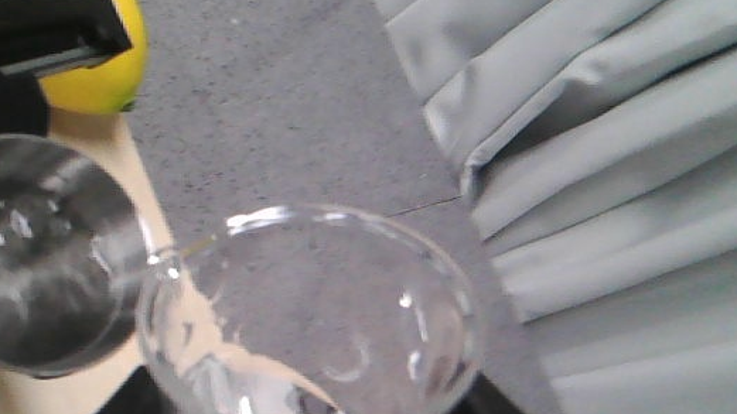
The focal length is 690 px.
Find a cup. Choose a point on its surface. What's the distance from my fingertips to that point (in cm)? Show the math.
Where the fingertips would meet: pixel (313, 413), depth ≈ 11.7 cm
Cup: pixel (311, 335), depth ≈ 13.2 cm
Forward = object depth − fingertip depth = 13.2 − 11.7 = 1.5 cm
Right of the fingertips ≈ 0.0 cm
Down from the fingertips ≈ -1.1 cm
Total distance = √(forward² + right² + down²) = √(1.5² + 0.0² + (-1.1)²) = 1.9 cm
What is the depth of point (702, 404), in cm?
49.9
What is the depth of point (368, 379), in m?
0.127
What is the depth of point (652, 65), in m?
0.468
